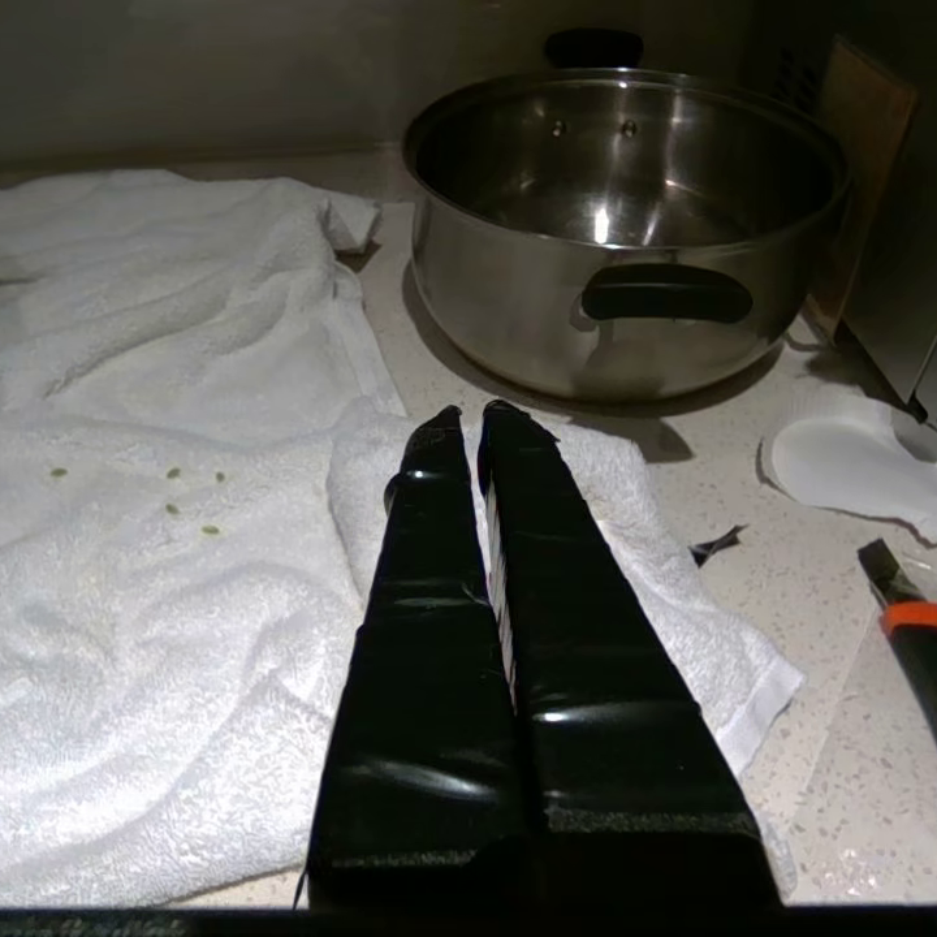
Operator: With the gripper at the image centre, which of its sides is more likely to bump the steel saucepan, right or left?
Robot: Right
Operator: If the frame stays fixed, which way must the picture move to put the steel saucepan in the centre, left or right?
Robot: Left
